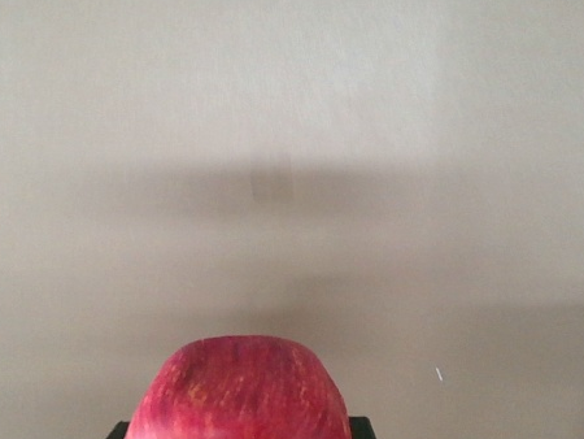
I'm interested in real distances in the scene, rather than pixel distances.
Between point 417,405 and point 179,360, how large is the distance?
8.92 inches

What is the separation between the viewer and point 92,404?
31.5 centimetres

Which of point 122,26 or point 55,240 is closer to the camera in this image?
point 122,26

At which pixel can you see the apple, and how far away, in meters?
(238, 422), 0.110 meters

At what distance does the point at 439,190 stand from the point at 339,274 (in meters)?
0.074

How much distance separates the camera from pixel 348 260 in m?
0.296

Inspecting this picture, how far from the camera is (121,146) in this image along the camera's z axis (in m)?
0.285

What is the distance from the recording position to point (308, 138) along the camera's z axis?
28.3 cm

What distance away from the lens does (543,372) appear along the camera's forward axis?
0.307 meters

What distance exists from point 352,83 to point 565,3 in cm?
11.5

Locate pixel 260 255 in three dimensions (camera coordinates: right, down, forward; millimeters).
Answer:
(-19, 21, 296)

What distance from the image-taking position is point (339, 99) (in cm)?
28.0

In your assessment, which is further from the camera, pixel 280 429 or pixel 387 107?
pixel 387 107

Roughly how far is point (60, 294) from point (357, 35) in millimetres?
229

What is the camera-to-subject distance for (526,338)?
11.95 inches

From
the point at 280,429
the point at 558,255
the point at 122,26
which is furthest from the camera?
the point at 558,255

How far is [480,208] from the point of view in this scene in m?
0.289

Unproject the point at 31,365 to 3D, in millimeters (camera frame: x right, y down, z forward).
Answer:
(-167, 94, 311)
